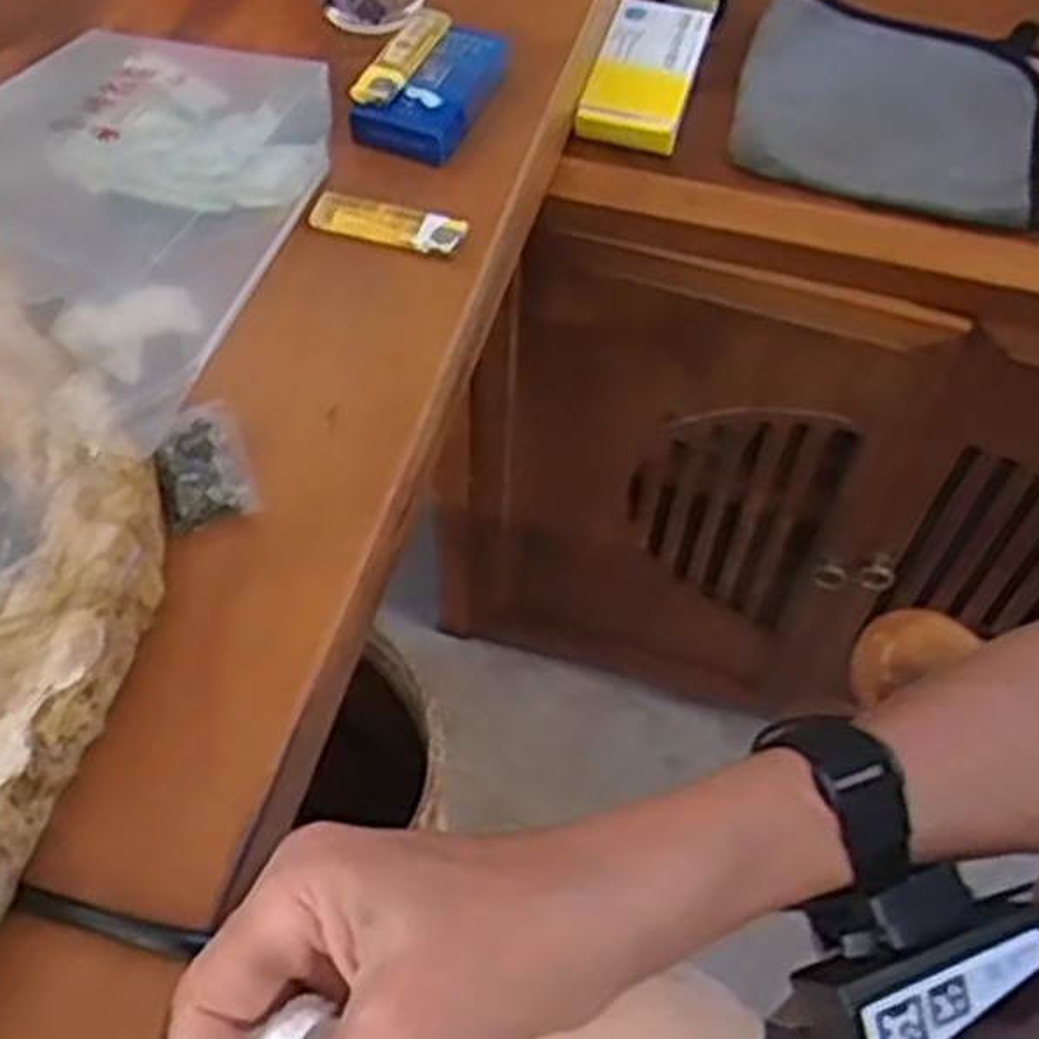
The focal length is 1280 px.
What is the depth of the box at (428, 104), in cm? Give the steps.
Endpoints: (467, 27), (387, 152)
True size ≈ 8.2 cm
Size in pixels = √((467 − 387)² + (152 − 27)²) = 148 px
Depth = focal length × true size ÷ size in pixels = 1280 × 8.2 ÷ 148 = 70.9 cm
